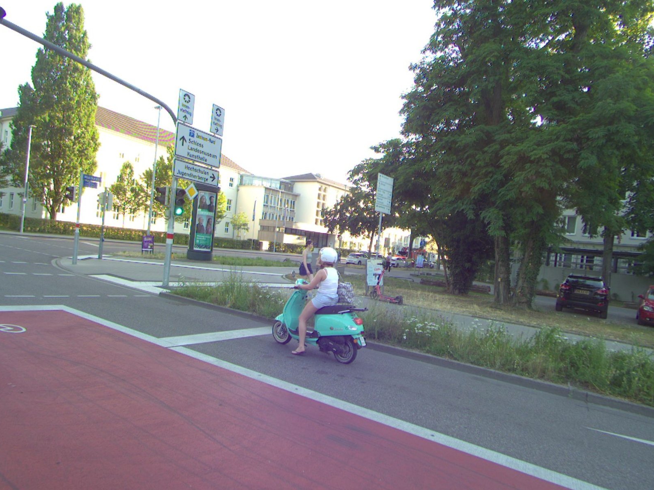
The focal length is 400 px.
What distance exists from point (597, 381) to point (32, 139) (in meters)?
45.1

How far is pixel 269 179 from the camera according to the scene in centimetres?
7807

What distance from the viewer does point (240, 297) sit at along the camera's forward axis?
386 inches

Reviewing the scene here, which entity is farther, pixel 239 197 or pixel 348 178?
pixel 239 197

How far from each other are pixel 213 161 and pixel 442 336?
30.7 feet

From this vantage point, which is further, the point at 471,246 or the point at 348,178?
the point at 348,178

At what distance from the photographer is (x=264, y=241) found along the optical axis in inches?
2626

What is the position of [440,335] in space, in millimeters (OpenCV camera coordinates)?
(2170, 1667, 7772)

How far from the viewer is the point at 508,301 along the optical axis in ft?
52.5

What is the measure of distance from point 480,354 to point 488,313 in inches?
226

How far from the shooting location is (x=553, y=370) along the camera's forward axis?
6373 millimetres

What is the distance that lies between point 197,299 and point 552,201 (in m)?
12.4

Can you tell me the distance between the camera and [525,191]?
12.6m

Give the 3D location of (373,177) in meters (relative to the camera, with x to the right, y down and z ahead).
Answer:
(2.51, -3.55, 22.17)

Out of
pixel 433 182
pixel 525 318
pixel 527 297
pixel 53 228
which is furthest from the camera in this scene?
pixel 53 228

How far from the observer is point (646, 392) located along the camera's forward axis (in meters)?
5.83

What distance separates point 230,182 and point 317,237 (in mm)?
19020

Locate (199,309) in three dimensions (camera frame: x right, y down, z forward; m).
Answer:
(-3.05, 1.49, 9.51)

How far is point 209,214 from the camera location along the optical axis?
24.0 metres

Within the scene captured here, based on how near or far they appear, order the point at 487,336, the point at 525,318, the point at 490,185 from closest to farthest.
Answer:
the point at 487,336, the point at 525,318, the point at 490,185

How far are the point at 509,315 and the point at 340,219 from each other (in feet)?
88.5

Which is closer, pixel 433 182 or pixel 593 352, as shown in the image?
pixel 593 352

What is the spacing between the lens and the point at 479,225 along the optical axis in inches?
756
